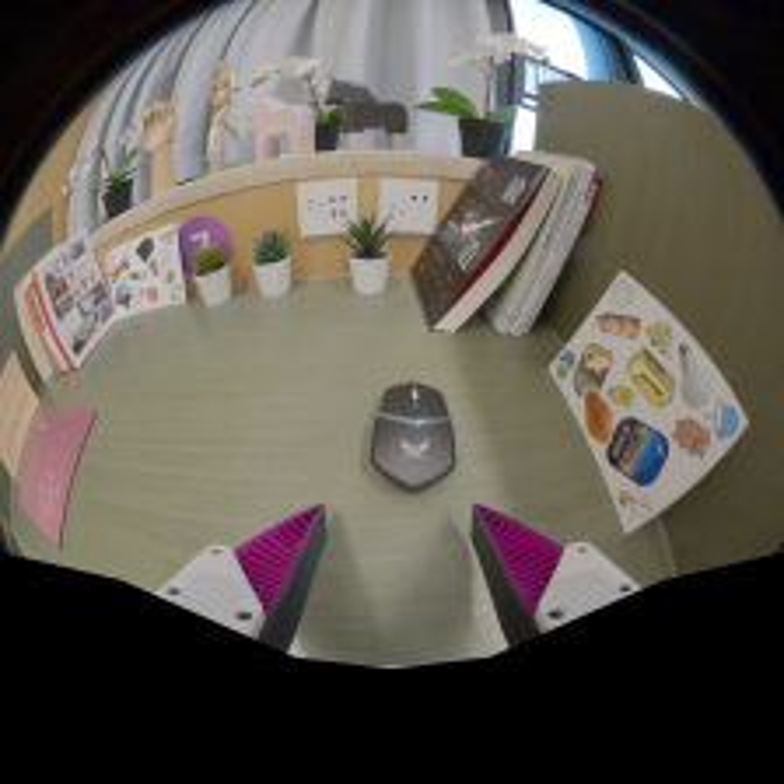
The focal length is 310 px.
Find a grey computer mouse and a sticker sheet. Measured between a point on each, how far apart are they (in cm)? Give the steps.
Grey computer mouse: pixel (411, 435), depth ≈ 22.4 cm
Sticker sheet: pixel (652, 397), depth ≈ 19.2 cm
Offset across the image ≈ 21.4 cm
Depth offset = 22.4 - 19.2 = 3.2 cm
Straight-line distance = √(offset across the image² + depth offset²) = √(21.4² + 3.2²) = 21.6 cm
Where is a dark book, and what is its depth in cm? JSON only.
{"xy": [488, 229], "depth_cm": 30.5}
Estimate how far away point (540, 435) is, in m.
0.260
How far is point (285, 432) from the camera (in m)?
0.255
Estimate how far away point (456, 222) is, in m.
0.375
